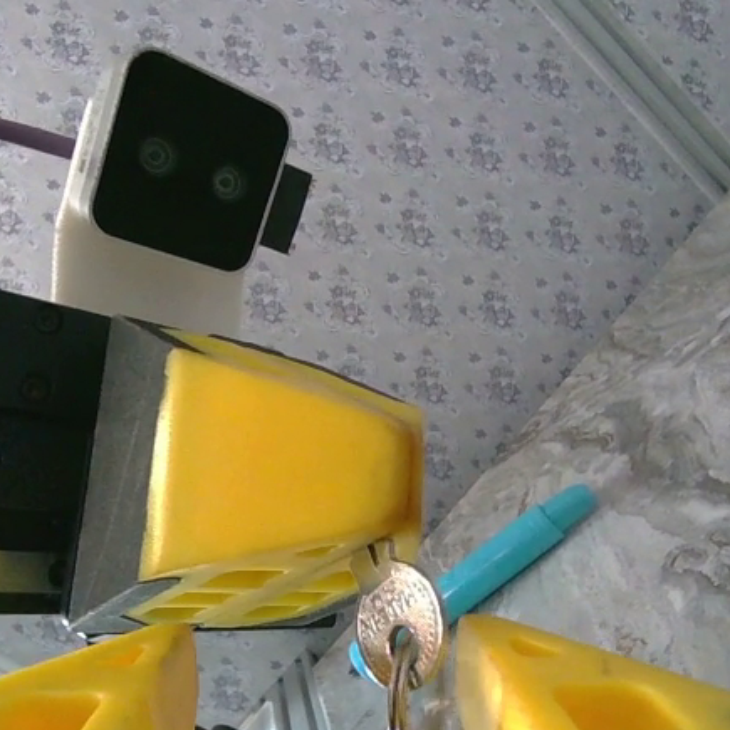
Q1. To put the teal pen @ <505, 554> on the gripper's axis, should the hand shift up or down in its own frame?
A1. Down

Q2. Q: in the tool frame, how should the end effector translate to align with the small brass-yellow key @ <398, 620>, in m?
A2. Right 0.009 m, up 0.010 m

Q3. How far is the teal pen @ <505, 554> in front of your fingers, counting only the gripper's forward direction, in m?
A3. 0.322 m

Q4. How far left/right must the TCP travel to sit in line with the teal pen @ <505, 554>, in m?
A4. Right 0.137 m

